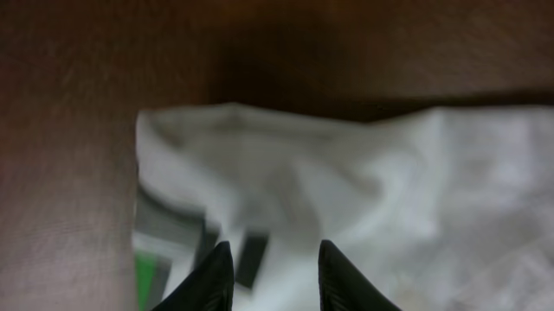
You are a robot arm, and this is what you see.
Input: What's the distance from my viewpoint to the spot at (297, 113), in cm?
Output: approx. 13.3cm
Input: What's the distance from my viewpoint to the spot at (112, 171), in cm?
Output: approx. 13.8cm
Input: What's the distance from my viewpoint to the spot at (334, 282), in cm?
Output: approx. 7.0cm
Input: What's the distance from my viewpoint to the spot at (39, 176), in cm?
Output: approx. 13.7cm
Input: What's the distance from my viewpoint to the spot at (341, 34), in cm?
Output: approx. 12.2cm
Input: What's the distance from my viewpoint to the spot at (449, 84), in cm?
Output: approx. 13.0cm
